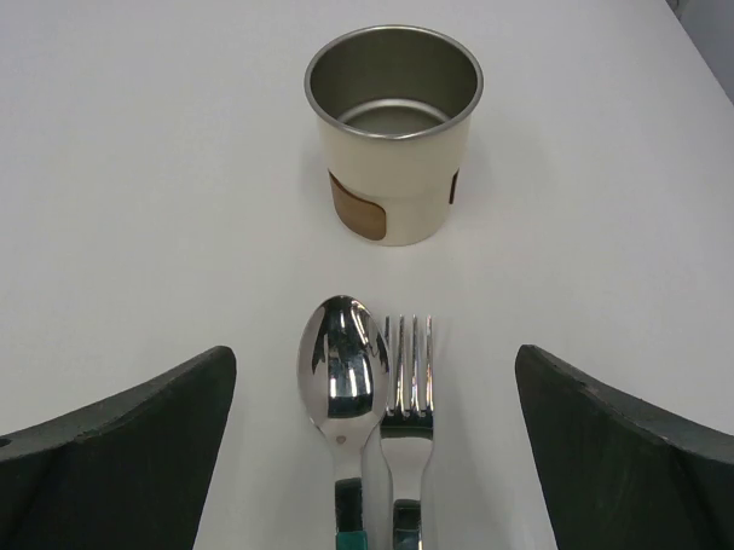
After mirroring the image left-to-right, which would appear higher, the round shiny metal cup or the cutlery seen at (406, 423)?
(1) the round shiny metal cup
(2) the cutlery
1
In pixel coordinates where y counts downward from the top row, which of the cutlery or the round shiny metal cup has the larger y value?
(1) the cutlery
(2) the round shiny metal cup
1
